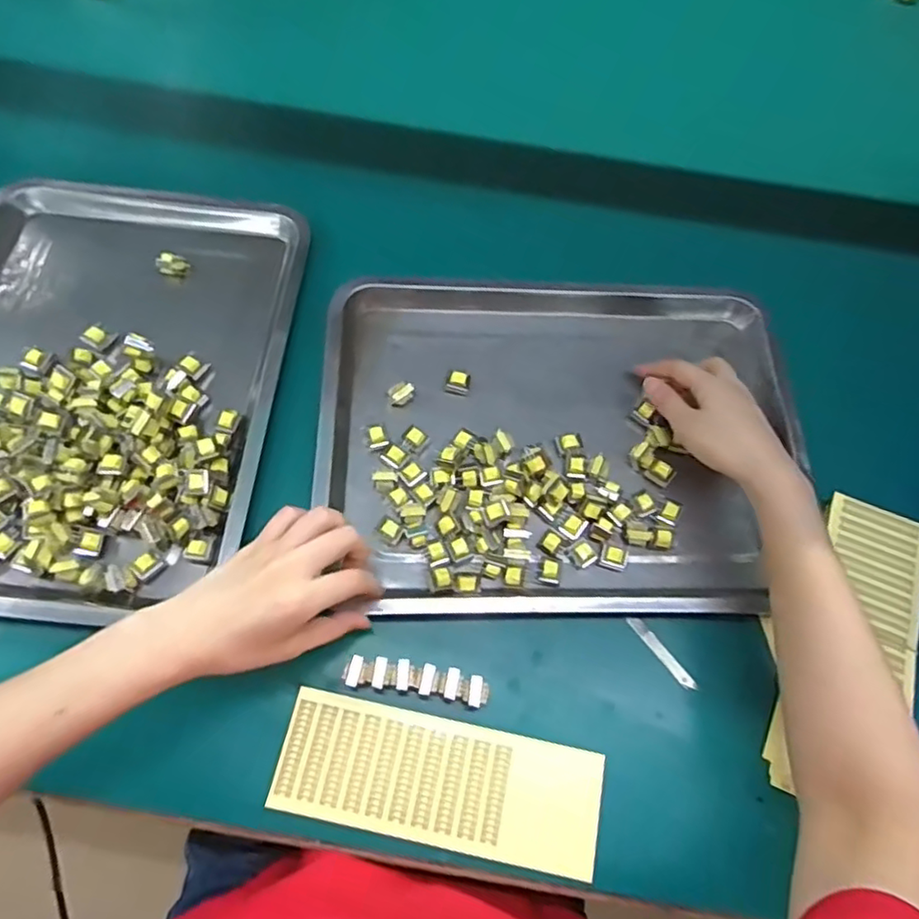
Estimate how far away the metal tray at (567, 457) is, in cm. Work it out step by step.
Endpoints: (313, 460), (808, 460)
Physical size ≈ 40.8 cm
Size in pixels = 808 - 313 = 495 px
Focal length ≈ 630 px
Depth = focal length * physical size / size in pixels = 630 * 40.8 / 495 = 51.9 cm
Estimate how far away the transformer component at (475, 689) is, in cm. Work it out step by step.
Endpoints: (475, 674), (475, 709)
Physical size ≈ 2.4 cm
Size in pixels = 709 - 674 = 35 px
Depth = focal length * physical size / size in pixels = 630 * 2.4 / 35 = 43.2 cm
